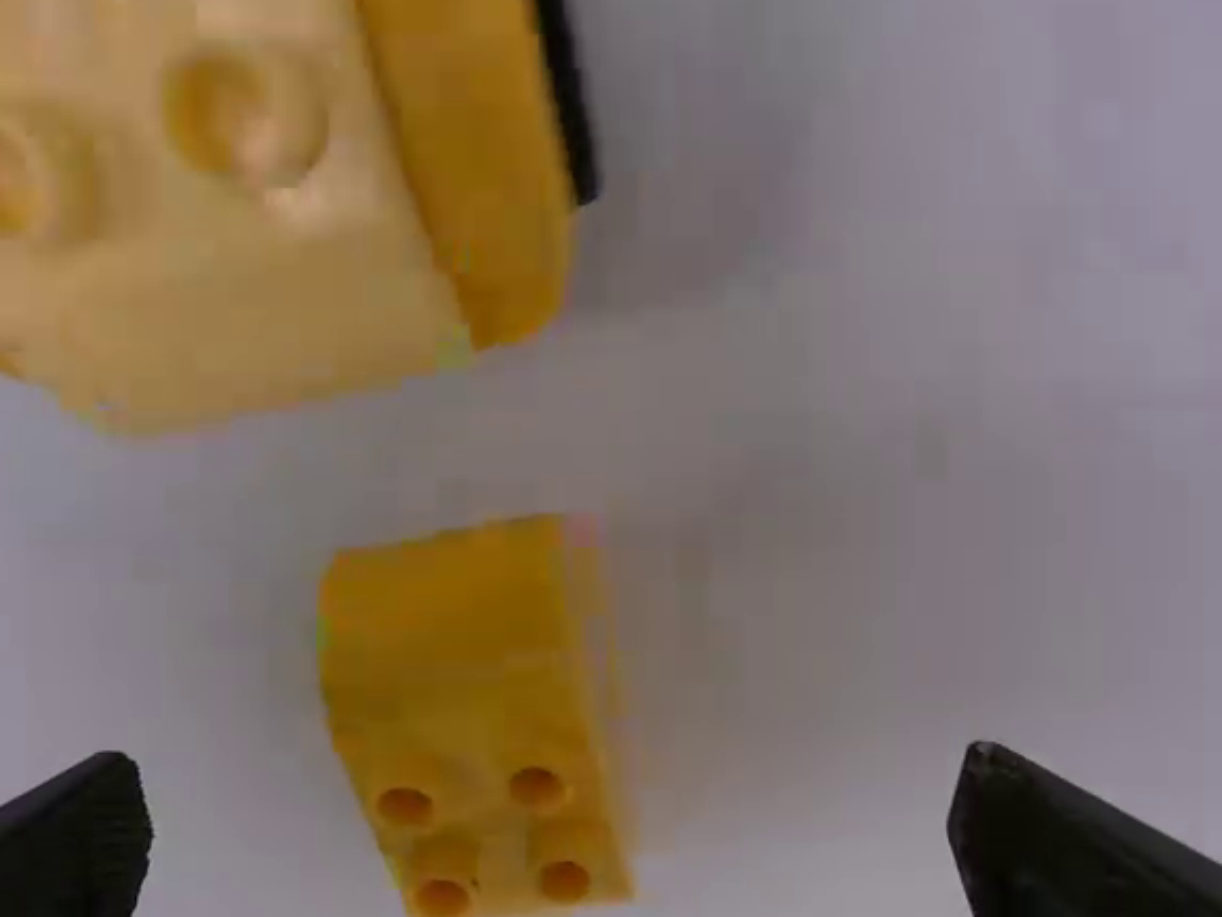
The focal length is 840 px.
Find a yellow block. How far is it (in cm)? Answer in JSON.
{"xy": [464, 640], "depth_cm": 9.7}
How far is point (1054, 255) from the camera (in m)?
0.096
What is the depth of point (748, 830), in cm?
13.6
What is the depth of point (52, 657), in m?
0.123
